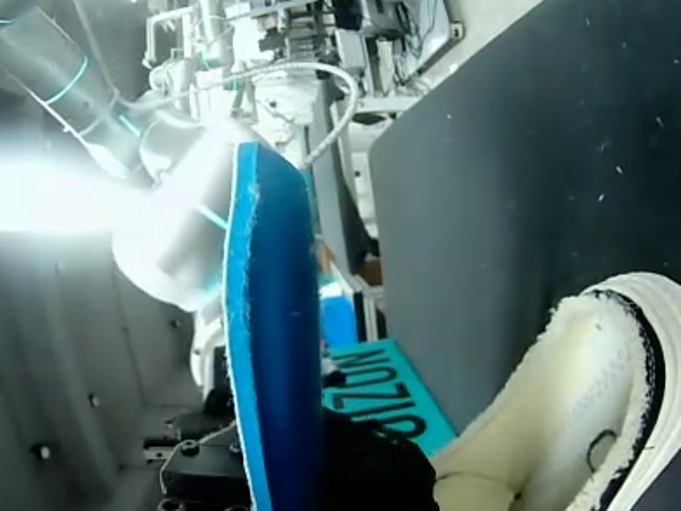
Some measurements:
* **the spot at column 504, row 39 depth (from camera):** 0.2m
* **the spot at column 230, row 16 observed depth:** 1.5m
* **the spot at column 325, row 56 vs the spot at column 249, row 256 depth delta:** 3.2m
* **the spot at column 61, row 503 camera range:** 2.0m
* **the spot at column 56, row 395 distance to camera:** 2.4m
